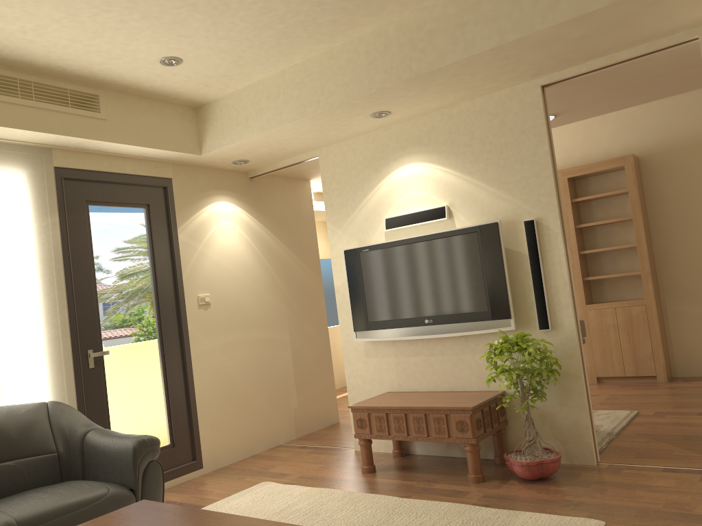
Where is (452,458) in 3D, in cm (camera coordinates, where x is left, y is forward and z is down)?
(-75, 454, 146)

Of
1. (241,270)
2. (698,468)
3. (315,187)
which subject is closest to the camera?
(698,468)

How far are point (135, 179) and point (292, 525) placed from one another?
3.42 metres

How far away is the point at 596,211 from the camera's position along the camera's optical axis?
7.02 m

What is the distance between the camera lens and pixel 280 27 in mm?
3777

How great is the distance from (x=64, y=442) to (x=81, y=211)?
5.51ft

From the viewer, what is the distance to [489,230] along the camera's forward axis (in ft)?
13.9

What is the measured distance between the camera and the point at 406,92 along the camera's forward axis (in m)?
4.08

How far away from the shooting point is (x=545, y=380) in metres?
3.79

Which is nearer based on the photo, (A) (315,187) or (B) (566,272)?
(B) (566,272)

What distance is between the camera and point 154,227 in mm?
4940

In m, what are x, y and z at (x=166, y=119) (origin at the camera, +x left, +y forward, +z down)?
(1.45, 4.78, -1.13)

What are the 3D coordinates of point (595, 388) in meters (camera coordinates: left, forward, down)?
(-2.61, 6.50, 1.34)

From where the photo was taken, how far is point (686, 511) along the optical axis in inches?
121

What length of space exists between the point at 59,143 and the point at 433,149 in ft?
8.79

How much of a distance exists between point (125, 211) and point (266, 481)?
2.35 metres

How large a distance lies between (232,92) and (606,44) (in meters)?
2.71

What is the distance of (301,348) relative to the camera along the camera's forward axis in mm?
6115

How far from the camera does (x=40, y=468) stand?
3518mm

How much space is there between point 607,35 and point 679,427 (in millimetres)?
2967

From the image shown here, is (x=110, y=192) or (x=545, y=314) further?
(x=110, y=192)

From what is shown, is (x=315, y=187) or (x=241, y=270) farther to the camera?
(x=315, y=187)

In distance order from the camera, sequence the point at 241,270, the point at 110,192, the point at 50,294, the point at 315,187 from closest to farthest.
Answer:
the point at 50,294 → the point at 110,192 → the point at 241,270 → the point at 315,187
